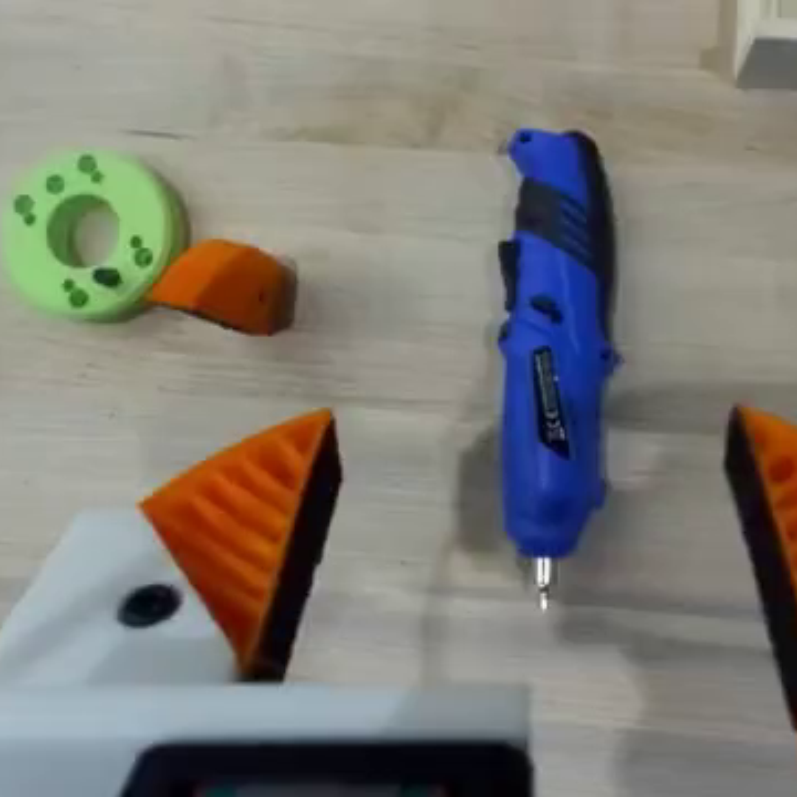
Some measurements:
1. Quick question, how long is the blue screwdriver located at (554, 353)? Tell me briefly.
20.0 cm end to end.
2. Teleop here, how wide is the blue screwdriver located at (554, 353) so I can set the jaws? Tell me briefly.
Close to 5.4 cm.
